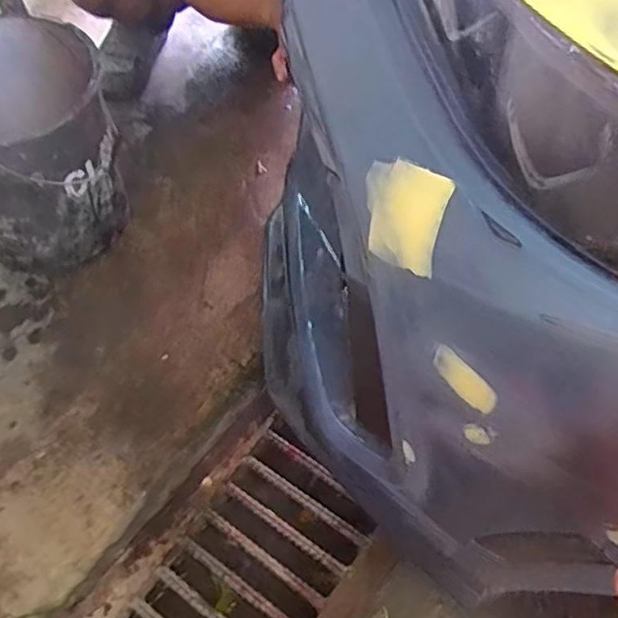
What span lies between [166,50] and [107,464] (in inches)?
36.95

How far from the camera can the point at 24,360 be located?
951mm

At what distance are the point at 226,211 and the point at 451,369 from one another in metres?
0.829

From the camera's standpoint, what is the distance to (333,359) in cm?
67.1

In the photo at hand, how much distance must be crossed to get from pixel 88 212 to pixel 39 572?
54.6 cm

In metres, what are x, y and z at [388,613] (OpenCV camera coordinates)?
(0.103, 0.397, 0.766)

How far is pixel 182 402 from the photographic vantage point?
0.929 m

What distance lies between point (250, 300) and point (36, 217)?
363mm

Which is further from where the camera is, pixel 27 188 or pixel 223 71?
pixel 223 71

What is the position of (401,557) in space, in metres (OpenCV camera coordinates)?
(0.125, 0.335, 0.800)

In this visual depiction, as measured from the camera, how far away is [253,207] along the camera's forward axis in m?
1.137

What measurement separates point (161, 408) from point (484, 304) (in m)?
0.695

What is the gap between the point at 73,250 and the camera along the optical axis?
1.000 meters

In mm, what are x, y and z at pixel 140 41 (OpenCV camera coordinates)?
(-341, -536, 1233)

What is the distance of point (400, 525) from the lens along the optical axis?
81.2 cm

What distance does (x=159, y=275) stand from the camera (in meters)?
1.045

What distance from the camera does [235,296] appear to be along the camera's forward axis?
1.048 meters

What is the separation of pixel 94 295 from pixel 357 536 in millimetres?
581

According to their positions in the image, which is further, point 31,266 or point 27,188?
point 31,266

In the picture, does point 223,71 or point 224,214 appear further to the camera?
point 223,71

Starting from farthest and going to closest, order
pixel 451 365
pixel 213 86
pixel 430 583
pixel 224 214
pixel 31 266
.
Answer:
pixel 213 86 > pixel 224 214 > pixel 31 266 > pixel 430 583 > pixel 451 365

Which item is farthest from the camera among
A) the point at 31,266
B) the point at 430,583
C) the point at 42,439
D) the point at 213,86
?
the point at 213,86

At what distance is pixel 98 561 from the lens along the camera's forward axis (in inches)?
31.79
